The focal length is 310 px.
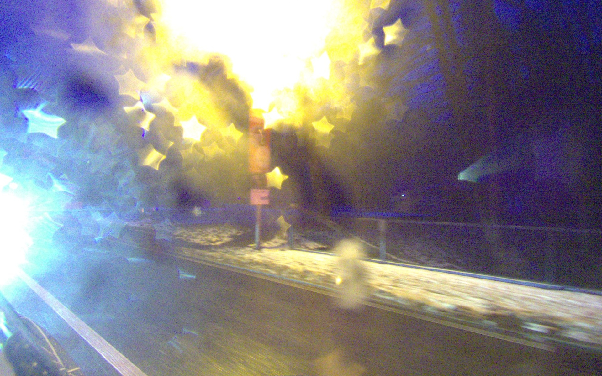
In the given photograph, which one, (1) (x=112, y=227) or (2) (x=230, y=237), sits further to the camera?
(1) (x=112, y=227)

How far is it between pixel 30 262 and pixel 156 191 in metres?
41.8

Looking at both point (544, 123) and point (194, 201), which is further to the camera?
point (194, 201)

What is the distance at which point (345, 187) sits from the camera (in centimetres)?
5804

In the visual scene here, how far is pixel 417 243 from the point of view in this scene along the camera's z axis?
12085 mm

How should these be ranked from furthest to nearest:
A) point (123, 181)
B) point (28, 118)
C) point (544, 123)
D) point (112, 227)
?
point (123, 181) → point (28, 118) → point (544, 123) → point (112, 227)

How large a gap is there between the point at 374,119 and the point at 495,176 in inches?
367

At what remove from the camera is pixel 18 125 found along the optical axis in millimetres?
40336

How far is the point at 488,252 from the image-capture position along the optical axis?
41.0 ft

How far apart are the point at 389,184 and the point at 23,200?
49.8 meters

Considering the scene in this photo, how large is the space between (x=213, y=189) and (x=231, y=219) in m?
26.2

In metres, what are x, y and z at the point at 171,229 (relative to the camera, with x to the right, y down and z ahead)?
(-5.11, 1.71, 12.87)

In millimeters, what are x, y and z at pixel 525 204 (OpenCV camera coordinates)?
(23505, 1756, 32058)

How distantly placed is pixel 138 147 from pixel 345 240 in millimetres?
72560

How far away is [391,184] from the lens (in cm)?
5028

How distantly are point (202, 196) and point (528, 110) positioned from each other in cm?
3868

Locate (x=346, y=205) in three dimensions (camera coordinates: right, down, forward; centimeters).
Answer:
(625, 224, 3865)

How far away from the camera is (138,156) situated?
2744 inches

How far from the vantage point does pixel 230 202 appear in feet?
243

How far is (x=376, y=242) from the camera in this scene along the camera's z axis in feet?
36.3

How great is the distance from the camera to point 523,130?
1870 cm

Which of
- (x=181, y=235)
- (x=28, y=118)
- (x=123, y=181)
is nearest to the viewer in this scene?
(x=181, y=235)

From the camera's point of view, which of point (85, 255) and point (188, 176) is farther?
point (188, 176)
